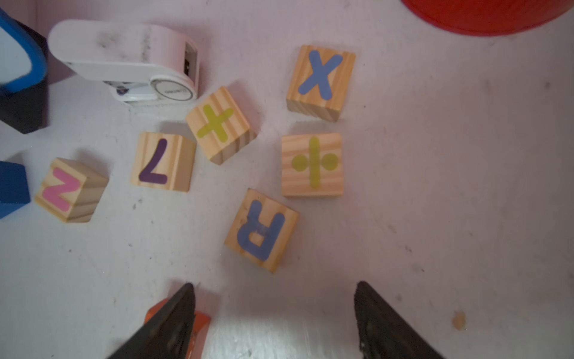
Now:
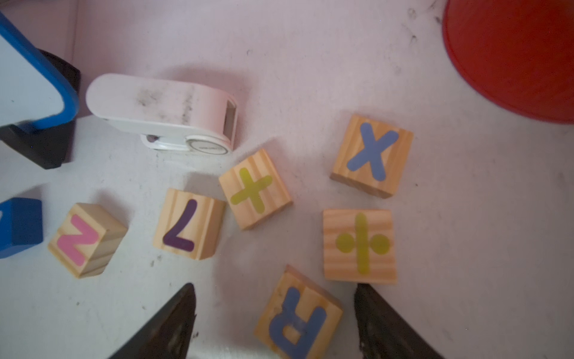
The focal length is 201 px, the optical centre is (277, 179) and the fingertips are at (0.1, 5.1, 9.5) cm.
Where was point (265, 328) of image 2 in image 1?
[233, 237]
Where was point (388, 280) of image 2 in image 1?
[337, 191]
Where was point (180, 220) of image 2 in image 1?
[153, 158]
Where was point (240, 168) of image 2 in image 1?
[204, 105]
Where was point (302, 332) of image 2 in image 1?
[265, 235]
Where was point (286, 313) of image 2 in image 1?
[251, 222]
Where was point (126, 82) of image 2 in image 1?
[86, 27]
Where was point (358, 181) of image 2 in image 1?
[309, 103]
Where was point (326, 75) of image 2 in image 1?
[281, 16]
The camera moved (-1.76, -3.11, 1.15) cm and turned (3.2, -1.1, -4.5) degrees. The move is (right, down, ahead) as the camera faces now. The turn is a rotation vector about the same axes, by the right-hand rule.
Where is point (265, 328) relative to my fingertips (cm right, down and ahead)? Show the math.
Match in image 1: (233, 237)
Lens distortion: small
With the camera's turn undone = (233, 237) rotated by (-3.2, 1.1, 4.5) degrees = (231, 246)
Disparity in y = 246 − 328 = -82 px
Pixels from centre = 246 − 179 = 67 px
Depth = (focal length × move down − pixels from centre × move ahead) ÷ disparity = (201 × (-3.11) − 67 × 1.15) ÷ (-82) = (-625.11 − 77.05) ÷ (-82) = -702.16 ÷ (-82) = 8.6 cm
Right of the camera ≈ -0.5 cm
Down from the camera ≈ 5.9 cm
Offset = (right, down, depth) − fingertips = (-0.5, 5.9, 8.6) − (0.1, 5.1, 9.5) = (-0.6, 0.8, -0.9) cm
If I closed now, would that point be between the fingertips? yes
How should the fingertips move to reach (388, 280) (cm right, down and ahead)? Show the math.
Match in image 1: (337, 191)
Lens distortion: small
With the camera's turn undone = (337, 191) rotated by (-3.2, 1.1, 4.5) degrees = (340, 207)
Disparity in y = 207 − 280 = -73 px
Pixels from centre = 207 − 179 = 28 px
Depth = (focal length × move down − pixels from centre × move ahead) ÷ disparity = (201 × (-3.11) − 28 × 1.15) ÷ (-73) = (-625.11 − 32.2) ÷ (-73) = -657.31 ÷ (-73) = 9.0 cm
Right of the camera ≈ 5.0 cm
Down from the camera ≈ 4.2 cm
Offset = (right, down, depth) − fingertips = (5.0, 4.2, 9.0) − (0.1, 5.1, 9.5) = (4.9, -0.9, -0.5) cm
If I closed now, would that point be between the fingertips? maybe
